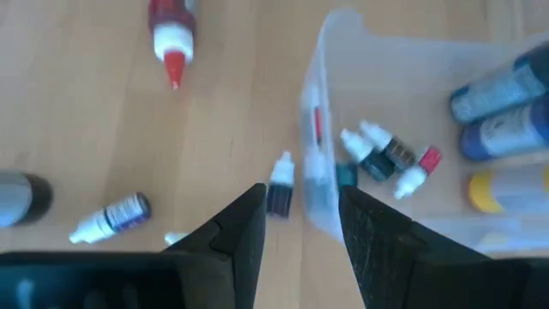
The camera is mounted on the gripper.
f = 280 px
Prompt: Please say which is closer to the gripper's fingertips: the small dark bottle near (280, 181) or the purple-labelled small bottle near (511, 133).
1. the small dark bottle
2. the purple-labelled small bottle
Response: 1. the small dark bottle

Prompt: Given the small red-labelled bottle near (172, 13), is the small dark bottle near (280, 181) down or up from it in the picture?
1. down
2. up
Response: 1. down

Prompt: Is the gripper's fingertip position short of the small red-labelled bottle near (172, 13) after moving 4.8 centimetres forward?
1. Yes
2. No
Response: 1. Yes

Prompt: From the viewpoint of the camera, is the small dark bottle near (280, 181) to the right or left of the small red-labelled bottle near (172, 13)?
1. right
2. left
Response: 1. right

